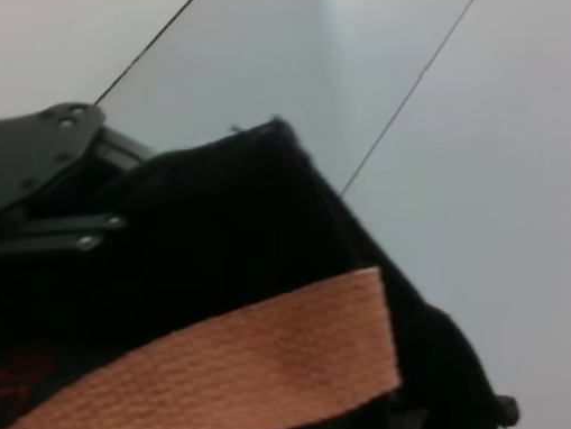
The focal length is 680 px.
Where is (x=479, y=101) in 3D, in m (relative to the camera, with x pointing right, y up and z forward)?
(0.219, 0.127, 0.766)

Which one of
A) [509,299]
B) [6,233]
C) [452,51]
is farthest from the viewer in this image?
[452,51]

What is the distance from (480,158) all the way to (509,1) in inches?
9.71

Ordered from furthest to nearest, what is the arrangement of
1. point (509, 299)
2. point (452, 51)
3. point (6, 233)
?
point (452, 51) > point (509, 299) > point (6, 233)

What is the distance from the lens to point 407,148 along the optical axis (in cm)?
75.8

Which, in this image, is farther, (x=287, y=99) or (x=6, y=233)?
(x=287, y=99)

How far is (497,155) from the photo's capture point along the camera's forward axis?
717mm

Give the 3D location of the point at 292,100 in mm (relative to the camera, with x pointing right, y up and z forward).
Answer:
(8, 143, 851)

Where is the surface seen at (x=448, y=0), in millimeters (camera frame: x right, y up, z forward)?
(209, 275, 874)

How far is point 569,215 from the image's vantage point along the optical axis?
0.654m

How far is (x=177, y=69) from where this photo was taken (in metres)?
0.948

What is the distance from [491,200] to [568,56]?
21.1cm

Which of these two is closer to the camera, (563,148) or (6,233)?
(6,233)

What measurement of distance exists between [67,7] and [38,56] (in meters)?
0.076

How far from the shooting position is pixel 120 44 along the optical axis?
952 mm

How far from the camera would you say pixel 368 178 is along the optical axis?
74.9cm

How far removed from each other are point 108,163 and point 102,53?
82.0 centimetres

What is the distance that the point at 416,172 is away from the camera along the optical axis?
0.736m

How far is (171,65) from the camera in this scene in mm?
957

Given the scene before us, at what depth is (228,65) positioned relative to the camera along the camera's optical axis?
923 mm

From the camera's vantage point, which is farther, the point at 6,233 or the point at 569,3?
the point at 569,3

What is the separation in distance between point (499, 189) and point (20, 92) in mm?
591

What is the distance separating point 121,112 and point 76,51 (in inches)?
3.83
